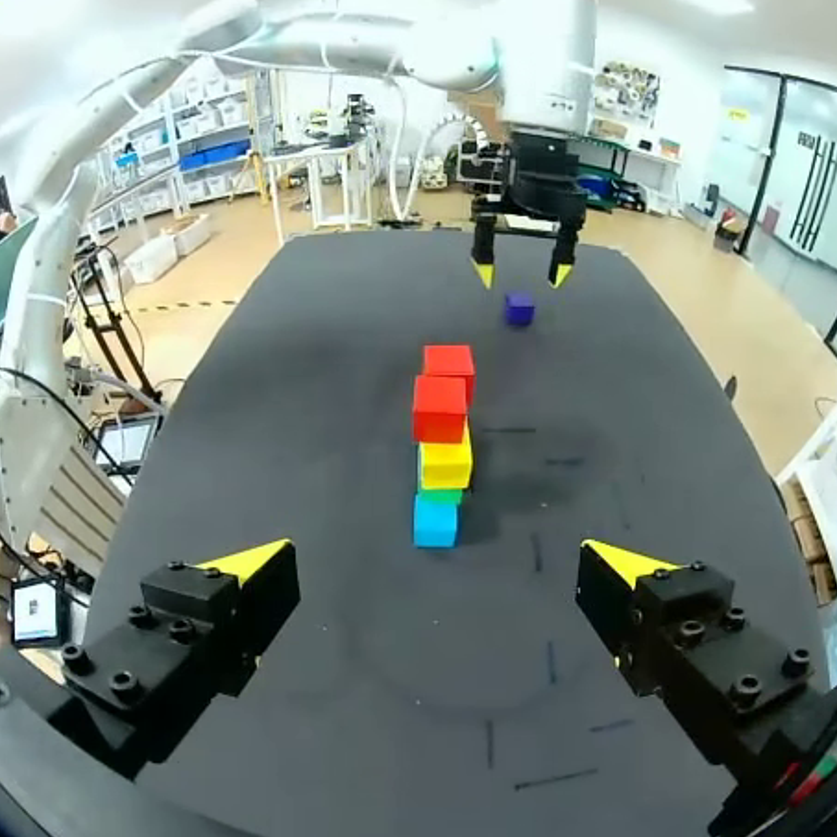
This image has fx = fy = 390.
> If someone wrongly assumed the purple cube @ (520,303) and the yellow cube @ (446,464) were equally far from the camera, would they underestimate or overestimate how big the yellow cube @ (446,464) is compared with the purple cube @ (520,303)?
Overestimate.
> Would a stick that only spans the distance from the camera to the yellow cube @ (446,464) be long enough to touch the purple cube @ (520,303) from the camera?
No.
